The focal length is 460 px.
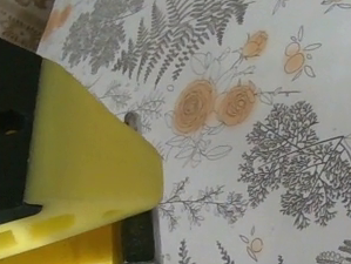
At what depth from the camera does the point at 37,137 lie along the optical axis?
9.2 centimetres

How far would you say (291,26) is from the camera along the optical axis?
10.64 inches

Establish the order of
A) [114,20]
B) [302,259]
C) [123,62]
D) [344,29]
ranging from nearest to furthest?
[302,259], [344,29], [123,62], [114,20]

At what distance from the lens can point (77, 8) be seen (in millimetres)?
553

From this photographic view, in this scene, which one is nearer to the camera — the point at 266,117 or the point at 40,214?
the point at 40,214

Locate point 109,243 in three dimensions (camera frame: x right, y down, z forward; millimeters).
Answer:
(-20, 33, 134)

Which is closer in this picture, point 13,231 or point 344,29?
point 13,231

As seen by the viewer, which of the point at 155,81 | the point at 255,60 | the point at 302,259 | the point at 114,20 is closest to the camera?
the point at 302,259

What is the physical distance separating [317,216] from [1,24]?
588 millimetres

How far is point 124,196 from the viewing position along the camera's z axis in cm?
10.3

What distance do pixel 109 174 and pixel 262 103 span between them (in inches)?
6.92

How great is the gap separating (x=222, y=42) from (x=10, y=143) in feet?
0.795

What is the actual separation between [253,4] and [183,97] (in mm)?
76

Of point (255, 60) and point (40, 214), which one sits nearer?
point (40, 214)

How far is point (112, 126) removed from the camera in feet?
0.354

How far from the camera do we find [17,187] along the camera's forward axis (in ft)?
0.279

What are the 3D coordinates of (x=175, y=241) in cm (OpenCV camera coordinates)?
(0.0, 6.6, 27.4)

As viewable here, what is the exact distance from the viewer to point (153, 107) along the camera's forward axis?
350 millimetres

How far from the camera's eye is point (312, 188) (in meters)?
0.216

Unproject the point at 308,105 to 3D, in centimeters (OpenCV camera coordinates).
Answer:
(6.9, -1.3, 23.8)

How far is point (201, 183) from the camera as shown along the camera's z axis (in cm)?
27.7

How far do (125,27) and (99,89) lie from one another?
2.44 inches

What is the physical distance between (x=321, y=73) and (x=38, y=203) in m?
0.189
